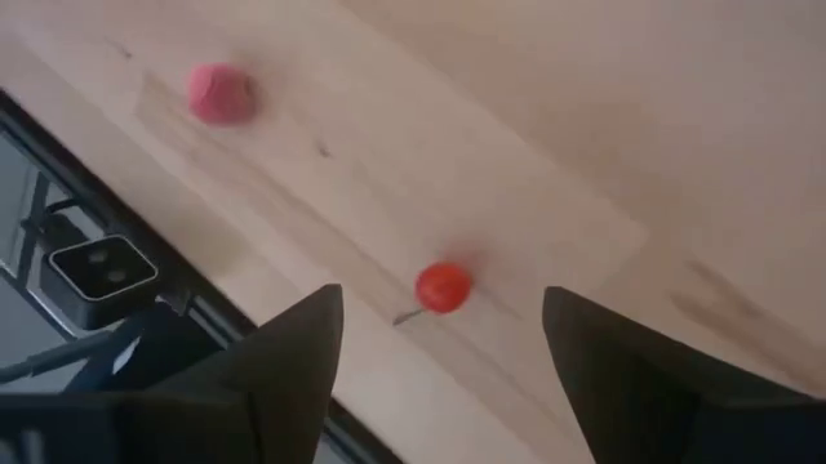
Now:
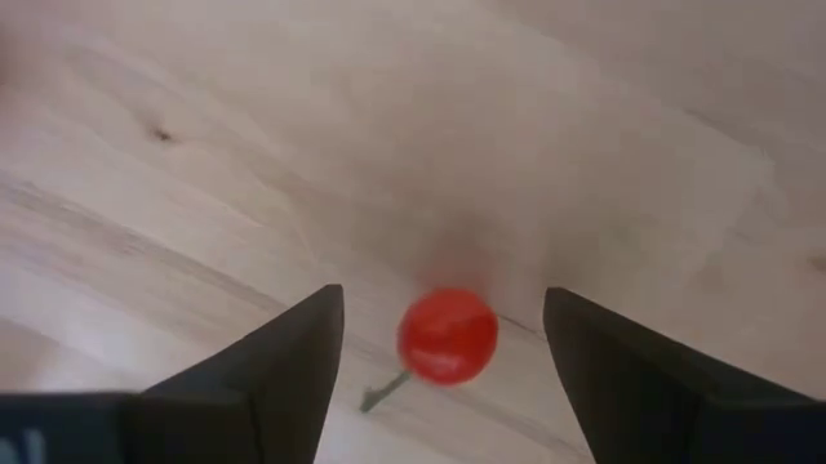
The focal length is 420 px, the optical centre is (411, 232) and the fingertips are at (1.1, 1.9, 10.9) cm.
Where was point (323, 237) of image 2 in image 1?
[388, 220]
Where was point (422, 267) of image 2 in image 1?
[439, 247]
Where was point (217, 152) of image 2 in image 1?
[347, 166]
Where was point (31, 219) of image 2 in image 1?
[258, 181]
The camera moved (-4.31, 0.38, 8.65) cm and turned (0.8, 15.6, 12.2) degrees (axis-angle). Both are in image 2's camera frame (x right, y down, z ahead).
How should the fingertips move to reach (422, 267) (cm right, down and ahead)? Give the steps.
In image 1: (439, 247)
Lens distortion: small
Corrected for the turn = (439, 247) rotated by (-0.8, -15.6, -12.2) degrees = (328, 259)
Shift in x = 328 - 422 = -94 px
Pixels from centre = 328 - 411 = -83 px
Depth = (focal length · move right - pixels from centre · move ahead) / shift = (420 · (-4.31) - (-83) · 8.65) / (-94) = (-1810.2 - (-717.95)) / (-94) = -1092.25 / (-94) = 11.6 cm
Right of the camera = (x - centre x) · depth / focal length = (422 - 411) · 11.6 / 420 = 0.3 cm
Down from the camera = (y - centre y) · depth / focal length = (267 - 232) · 11.6 / 420 = 1.0 cm
Offset = (right, down, depth) - fingertips = (0.3, 1.0, 11.6) - (1.1, 1.9, 10.9) = (-0.8, -0.9, 0.7) cm
Would the fingertips close on that exact spot? maybe
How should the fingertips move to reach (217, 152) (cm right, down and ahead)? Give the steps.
In image 1: (347, 166)
Lens distortion: small
Corrected for the turn = (347, 166) rotated by (-0.8, -15.6, -12.2) degrees = (209, 196)
Shift in y = 196 - 152 = 44 px
Pixels from centre = 196 - 232 = -36 px
Depth = (focal length · move down - pixels from centre · move ahead) / shift = (420 · 0.38 - (-36) · 8.65) / 44 = (159.6 - (-311.4)) / 44 = 471 / 44 = 10.7 cm
Right of the camera = (x - centre x) · depth / focal length = (217 - 411) · 10.7 / 420 = -4.9 cm
Down from the camera = (y - centre y) · depth / focal length = (152 - 232) · 10.7 / 420 = -2.0 cm
Offset = (right, down, depth) - fingertips = (-4.9, -2.0, 10.7) - (1.1, 1.9, 10.9) = (-6.0, -3.9, -0.2) cm
Would the fingertips close on that exact spot? no
